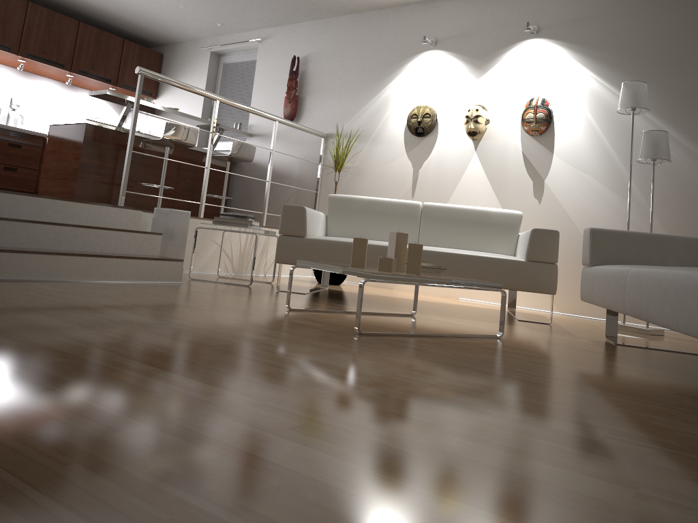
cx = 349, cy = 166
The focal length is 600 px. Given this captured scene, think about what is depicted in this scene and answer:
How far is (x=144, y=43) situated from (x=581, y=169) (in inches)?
237

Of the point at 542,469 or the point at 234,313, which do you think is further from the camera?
the point at 234,313

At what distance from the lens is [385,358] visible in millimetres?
1910

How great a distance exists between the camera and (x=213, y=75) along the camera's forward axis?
301 inches

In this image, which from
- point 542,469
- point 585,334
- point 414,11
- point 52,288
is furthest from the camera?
point 414,11

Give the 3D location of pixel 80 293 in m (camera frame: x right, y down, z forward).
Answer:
(-1.23, 0.58, 2.72)

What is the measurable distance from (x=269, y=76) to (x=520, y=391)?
225 inches

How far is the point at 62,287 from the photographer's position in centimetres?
291

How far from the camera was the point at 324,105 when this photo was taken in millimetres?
6372

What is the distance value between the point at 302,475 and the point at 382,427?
12.6 inches

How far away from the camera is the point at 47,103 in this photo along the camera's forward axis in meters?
7.48

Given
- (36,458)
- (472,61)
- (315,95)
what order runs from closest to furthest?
(36,458), (472,61), (315,95)

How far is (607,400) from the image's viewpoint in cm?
164

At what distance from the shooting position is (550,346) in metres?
2.65

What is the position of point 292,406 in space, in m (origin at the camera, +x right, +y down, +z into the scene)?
(-0.12, 0.50, 1.24)

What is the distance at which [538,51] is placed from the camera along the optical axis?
5119mm

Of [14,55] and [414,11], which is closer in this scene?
[414,11]

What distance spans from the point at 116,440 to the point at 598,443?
3.02 ft

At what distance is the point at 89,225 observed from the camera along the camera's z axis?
3825 mm

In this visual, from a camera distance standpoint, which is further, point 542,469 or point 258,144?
point 258,144

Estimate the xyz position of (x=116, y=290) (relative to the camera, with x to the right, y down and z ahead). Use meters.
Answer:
(-1.17, 0.63, 3.02)

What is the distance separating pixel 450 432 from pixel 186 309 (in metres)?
1.67

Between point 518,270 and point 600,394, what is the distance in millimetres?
1957
